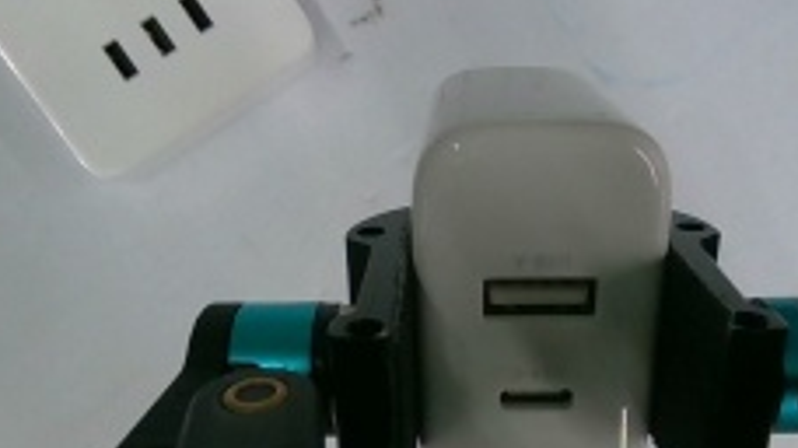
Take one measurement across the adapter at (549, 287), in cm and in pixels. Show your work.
Physical span: about 3.1 cm
Edges: (421, 287), (659, 287)
Apparent span = 659 - 421 = 238 px
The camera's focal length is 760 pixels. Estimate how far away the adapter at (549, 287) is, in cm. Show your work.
Distance = focal length * physical span / apparent span = 760 * 3.1 / 238 = 9.9 cm
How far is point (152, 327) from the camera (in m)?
0.277
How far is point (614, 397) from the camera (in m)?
0.105
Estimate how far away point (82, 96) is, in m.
0.238
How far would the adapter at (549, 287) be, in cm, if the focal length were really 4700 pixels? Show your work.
Distance = focal length * physical span / apparent span = 4700 * 3.1 / 238 = 61.2 cm
